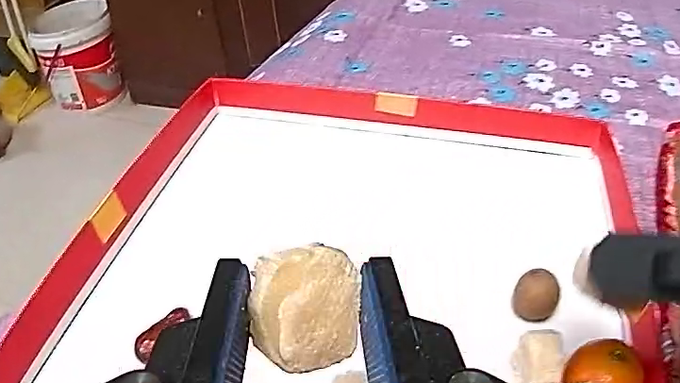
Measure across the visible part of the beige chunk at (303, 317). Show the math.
Physical size ≈ 2.6 cm
Opposite edges: (303, 246), (303, 372)
Size in pixels = 372 - 246 = 126 px
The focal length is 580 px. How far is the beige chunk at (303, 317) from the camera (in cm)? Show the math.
Depth = focal length * physical size / size in pixels = 580 * 2.6 / 126 = 12.0 cm
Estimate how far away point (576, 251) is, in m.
0.267
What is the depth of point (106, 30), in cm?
187.4
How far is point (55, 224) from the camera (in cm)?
151.0
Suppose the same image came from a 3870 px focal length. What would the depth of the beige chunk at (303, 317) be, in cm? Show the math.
Depth = focal length * physical size / size in pixels = 3870 * 2.6 / 126 = 79.9 cm
